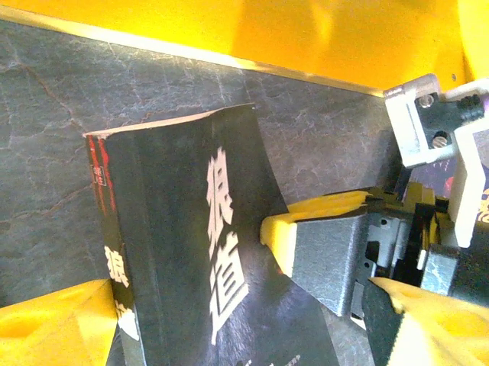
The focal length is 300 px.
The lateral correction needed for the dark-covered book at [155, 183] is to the left.
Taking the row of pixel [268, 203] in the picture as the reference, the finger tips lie below it.
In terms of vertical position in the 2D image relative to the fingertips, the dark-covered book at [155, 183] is further up.
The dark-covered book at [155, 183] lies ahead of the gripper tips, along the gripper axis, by 1.3 cm.
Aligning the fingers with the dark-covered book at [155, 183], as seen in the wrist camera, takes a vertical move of 3.2 cm up.
